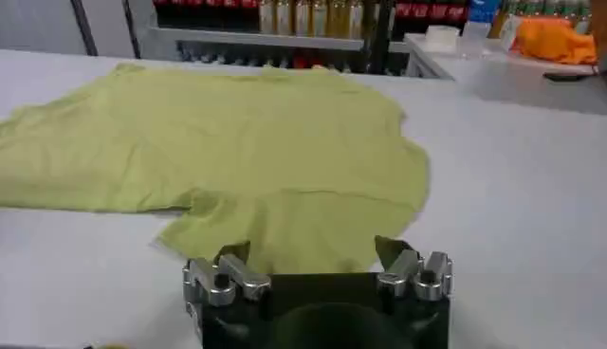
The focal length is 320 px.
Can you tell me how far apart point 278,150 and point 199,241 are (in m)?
0.16

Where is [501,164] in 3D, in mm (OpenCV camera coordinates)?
(240, -20, 385)

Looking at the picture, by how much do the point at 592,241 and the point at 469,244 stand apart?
11.7 centimetres

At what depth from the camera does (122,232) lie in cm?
25.8

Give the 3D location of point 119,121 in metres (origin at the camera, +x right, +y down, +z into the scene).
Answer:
(-0.254, -0.079, 0.422)

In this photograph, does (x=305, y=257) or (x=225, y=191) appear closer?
(x=305, y=257)

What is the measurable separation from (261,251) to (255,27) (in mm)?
1285

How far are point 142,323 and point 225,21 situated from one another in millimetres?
1363

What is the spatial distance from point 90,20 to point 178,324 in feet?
7.51

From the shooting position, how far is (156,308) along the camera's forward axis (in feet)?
0.67

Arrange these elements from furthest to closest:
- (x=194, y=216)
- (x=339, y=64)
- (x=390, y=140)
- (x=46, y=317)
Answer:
(x=339, y=64) > (x=390, y=140) > (x=194, y=216) > (x=46, y=317)

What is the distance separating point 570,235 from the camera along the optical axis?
283mm

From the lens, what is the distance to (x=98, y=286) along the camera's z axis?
21.4 centimetres

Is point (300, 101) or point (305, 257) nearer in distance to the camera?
point (305, 257)

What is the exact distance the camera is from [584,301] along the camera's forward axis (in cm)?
22.5

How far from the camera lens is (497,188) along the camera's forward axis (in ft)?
1.12

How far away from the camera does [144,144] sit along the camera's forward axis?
37.5 centimetres

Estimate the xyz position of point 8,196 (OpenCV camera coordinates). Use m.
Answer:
(-0.275, 0.015, 0.286)

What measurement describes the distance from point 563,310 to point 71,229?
382mm

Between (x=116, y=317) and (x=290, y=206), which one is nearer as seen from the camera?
(x=116, y=317)

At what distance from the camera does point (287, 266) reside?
0.785 feet

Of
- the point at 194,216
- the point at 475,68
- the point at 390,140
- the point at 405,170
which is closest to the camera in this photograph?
the point at 194,216

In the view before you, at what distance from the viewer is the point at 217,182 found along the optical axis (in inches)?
12.63
